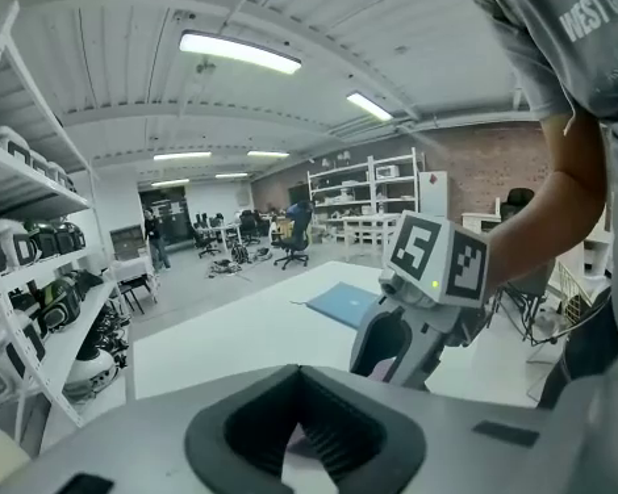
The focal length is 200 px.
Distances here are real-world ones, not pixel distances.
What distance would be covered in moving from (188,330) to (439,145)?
5188mm

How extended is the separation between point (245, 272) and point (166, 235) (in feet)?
12.45

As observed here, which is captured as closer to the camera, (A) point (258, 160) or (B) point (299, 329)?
(B) point (299, 329)

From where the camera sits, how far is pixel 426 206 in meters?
3.77

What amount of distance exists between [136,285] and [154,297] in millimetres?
331

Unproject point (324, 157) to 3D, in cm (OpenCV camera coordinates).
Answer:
(45.1, -261.8, 559.0)

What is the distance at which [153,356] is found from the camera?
1.071 feet

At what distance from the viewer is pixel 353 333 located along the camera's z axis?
389 mm

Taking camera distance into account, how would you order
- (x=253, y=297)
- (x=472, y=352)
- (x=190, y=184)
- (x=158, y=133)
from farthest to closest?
(x=190, y=184) > (x=158, y=133) > (x=253, y=297) > (x=472, y=352)

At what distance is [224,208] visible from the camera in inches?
237.77

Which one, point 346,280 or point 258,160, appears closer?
point 346,280

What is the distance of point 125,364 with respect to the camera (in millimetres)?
926

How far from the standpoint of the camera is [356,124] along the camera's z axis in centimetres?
415.5

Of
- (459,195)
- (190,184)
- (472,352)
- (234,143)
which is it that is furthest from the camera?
(190,184)

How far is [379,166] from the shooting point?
14.618 ft

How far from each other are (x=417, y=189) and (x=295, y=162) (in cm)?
369.3

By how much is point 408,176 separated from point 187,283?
15.895ft

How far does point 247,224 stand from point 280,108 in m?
3.56

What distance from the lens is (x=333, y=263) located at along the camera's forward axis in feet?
2.84

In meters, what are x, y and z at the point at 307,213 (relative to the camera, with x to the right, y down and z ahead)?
(-0.031, -0.567, 3.336)

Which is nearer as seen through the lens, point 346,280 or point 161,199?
point 346,280

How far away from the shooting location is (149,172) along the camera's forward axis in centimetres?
476.1

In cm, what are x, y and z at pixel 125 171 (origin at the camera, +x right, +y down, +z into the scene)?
(-465.2, -211.4, 385.0)
